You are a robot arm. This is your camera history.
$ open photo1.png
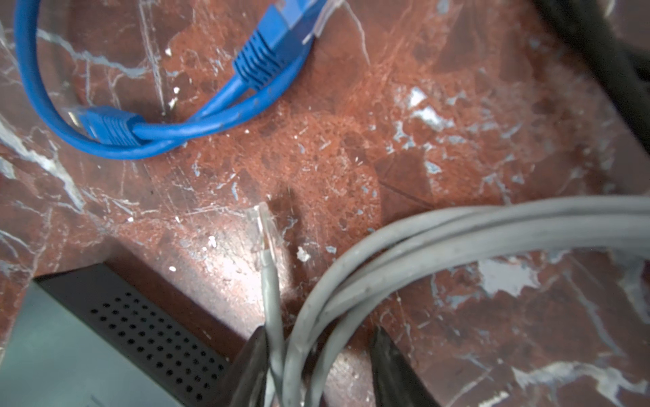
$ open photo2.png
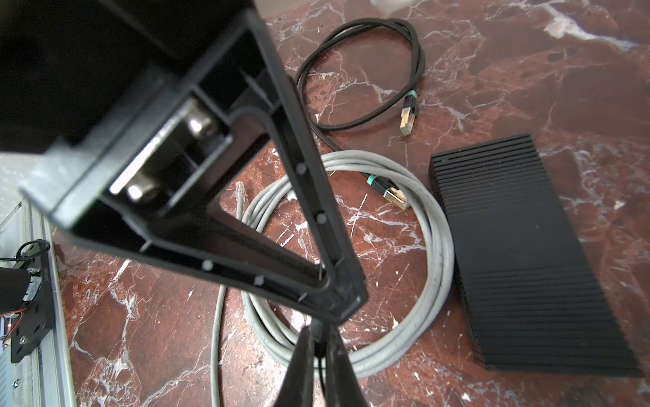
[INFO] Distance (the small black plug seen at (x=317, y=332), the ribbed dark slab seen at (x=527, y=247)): 14.6 cm.
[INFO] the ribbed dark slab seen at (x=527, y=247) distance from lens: 14.4 cm.
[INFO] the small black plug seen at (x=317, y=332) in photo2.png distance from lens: 8.5 cm.
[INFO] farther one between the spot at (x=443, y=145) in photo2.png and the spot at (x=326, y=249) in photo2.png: The spot at (x=443, y=145) in photo2.png.
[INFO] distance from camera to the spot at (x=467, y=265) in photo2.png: 15.1 cm.
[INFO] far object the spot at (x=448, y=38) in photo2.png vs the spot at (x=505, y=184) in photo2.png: The spot at (x=448, y=38) in photo2.png.
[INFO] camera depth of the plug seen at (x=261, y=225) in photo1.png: 10.0 cm.
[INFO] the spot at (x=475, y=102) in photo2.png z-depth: 21.8 cm.
